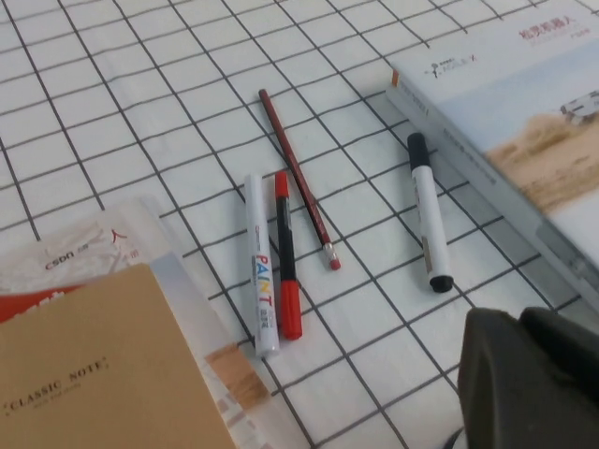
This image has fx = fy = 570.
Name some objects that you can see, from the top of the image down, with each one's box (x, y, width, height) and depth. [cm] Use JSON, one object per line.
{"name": "white box", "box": [387, 0, 212, 311], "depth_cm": 45.1}
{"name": "white and black marker", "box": [407, 133, 46, 160], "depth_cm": 40.0}
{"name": "red and black pen", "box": [275, 171, 27, 169], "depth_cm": 35.9}
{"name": "white paint marker", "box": [245, 175, 35, 182], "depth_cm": 34.9}
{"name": "brown notebook", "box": [0, 265, 235, 184], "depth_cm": 31.5}

